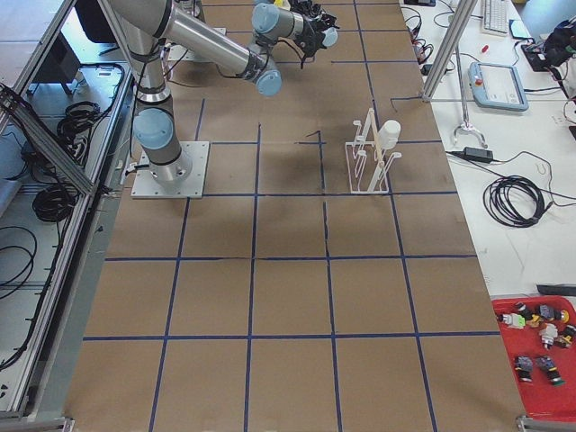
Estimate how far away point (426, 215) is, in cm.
113.2
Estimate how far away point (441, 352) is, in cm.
91.8
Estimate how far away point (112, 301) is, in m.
1.001
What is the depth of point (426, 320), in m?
0.959
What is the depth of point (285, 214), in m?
1.145
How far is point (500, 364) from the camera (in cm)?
90.0
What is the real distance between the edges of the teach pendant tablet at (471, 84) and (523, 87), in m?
0.234
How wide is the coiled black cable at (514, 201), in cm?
20.7
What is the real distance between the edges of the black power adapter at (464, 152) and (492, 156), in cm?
11.3
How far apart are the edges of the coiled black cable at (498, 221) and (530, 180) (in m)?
0.224
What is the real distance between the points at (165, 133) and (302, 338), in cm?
74.2
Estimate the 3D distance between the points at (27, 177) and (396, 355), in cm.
227.3
